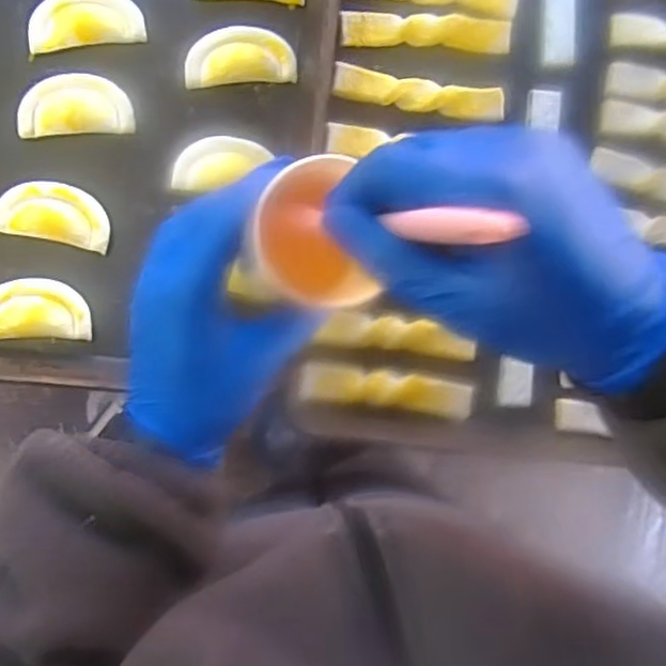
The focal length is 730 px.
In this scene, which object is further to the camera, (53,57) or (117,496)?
(53,57)

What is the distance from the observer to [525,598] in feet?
0.985

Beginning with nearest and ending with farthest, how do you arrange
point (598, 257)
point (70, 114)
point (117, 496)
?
point (598, 257) < point (117, 496) < point (70, 114)

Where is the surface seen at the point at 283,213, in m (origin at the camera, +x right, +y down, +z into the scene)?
(-0.025, -0.060, 0.356)

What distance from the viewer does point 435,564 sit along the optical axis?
308mm

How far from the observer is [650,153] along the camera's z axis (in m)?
0.606

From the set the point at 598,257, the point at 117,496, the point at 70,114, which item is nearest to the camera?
the point at 598,257

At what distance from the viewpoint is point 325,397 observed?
1.863ft

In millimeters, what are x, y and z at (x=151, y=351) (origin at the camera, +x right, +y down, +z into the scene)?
(-92, 9, 363)

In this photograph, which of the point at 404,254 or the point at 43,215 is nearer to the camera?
the point at 404,254

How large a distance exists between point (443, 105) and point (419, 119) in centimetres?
2.1

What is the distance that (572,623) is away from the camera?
0.294 metres

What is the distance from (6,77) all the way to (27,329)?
0.191 m

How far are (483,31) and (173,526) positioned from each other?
44.5 centimetres

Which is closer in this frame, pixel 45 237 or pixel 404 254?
pixel 404 254

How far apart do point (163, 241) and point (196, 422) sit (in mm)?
97

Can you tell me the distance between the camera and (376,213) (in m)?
0.270

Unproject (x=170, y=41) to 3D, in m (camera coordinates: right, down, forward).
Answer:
(-0.126, -0.226, 0.539)

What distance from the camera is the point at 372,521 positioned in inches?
12.65

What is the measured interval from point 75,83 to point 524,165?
1.275ft

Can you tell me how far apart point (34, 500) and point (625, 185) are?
51.0 centimetres

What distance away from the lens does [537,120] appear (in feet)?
1.938

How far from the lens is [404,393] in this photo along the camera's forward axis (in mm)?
586
